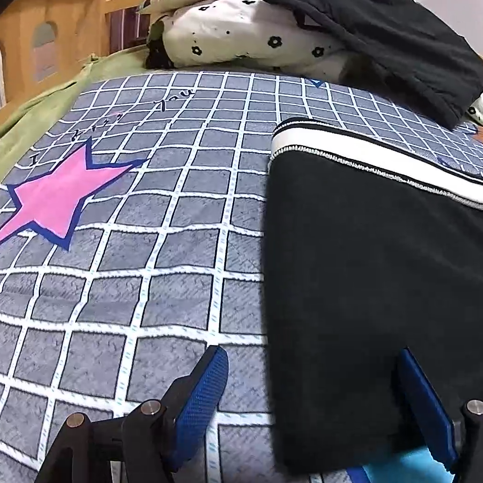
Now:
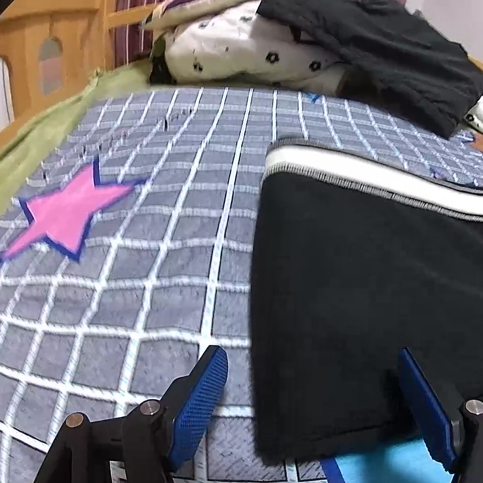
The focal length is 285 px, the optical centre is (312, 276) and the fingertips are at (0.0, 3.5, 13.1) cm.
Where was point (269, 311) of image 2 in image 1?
[283, 302]
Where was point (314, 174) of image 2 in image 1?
[326, 155]
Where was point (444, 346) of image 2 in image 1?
[456, 341]
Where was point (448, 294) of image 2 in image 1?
[462, 286]
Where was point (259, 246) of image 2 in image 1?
[268, 232]
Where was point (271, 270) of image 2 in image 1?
[283, 256]
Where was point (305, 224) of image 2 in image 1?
[321, 207]
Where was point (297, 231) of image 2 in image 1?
[313, 215]
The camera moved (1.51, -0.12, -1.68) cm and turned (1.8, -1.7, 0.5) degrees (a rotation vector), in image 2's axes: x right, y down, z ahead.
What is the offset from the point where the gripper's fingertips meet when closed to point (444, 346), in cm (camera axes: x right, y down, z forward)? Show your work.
Match in image 1: (456, 341)
Lens distortion: too large to triangulate
Depth: about 13.9 cm
Right of the camera: about 7.1 cm
Down from the camera: about 3.8 cm
From the fingertips = (right, down, depth) - fingertips = (7.1, 3.8, 13.9) - (0.0, 3.5, 13.1) = (7.1, 0.3, 0.8) cm
Would the fingertips close on that exact spot? no
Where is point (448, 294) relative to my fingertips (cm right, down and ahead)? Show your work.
Match in image 1: (462, 286)
Lens distortion: too large to triangulate
Depth: about 16.8 cm
Right of the camera: about 8.7 cm
Down from the camera: about 1.1 cm
From the fingertips = (right, down, depth) - fingertips = (8.7, 1.1, 16.8) - (0.0, 3.5, 13.1) = (8.7, -2.4, 3.7) cm
Would the fingertips close on that exact spot? no
